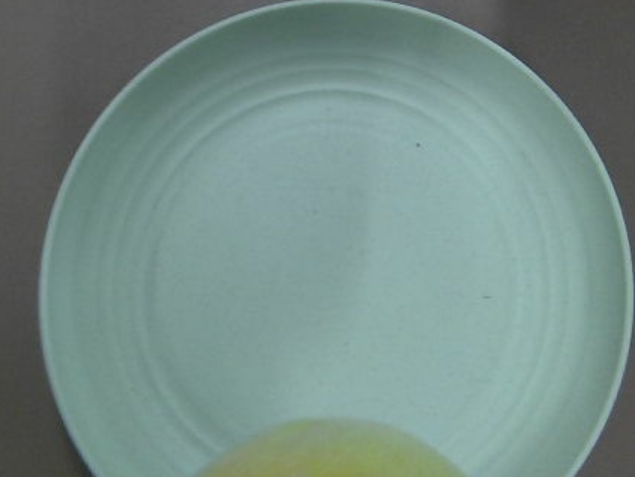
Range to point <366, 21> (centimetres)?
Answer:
about 28.7 centimetres
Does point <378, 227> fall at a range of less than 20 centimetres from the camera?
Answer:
no
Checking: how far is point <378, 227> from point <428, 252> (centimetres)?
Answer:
about 2.3 centimetres
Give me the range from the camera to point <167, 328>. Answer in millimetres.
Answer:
about 286 millimetres
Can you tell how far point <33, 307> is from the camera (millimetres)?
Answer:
about 290 millimetres
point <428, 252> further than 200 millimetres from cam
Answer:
yes
